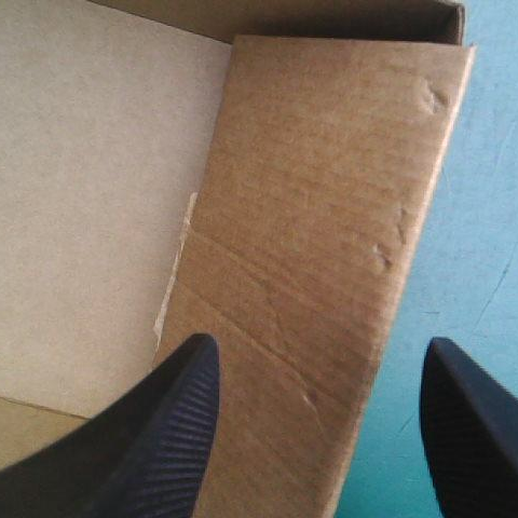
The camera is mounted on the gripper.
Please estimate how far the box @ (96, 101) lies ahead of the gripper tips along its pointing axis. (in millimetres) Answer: The box @ (96, 101): 131 mm.
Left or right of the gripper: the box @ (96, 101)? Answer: Confirmed: left.
